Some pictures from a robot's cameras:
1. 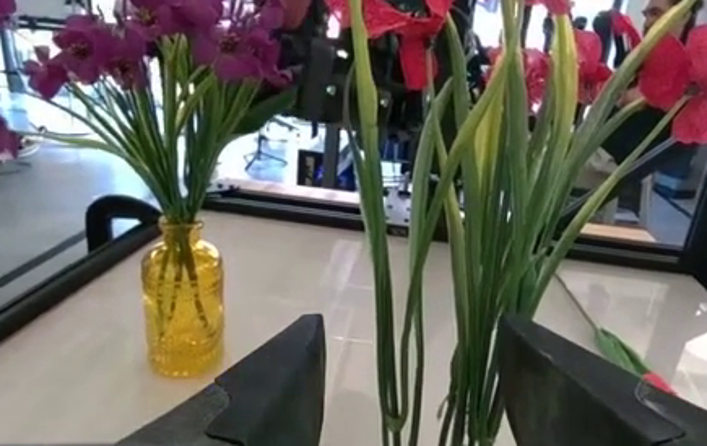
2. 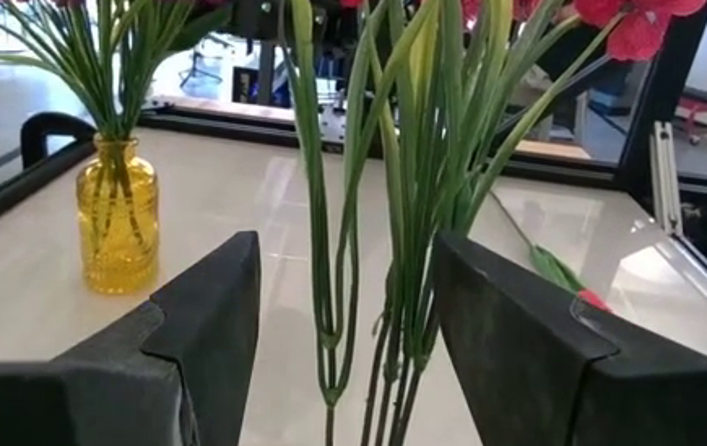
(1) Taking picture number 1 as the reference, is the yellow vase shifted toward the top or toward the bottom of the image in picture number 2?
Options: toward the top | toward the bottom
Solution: toward the top
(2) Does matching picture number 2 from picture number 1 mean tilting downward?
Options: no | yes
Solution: yes
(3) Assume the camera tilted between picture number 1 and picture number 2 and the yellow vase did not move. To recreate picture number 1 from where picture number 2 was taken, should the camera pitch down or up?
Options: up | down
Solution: up
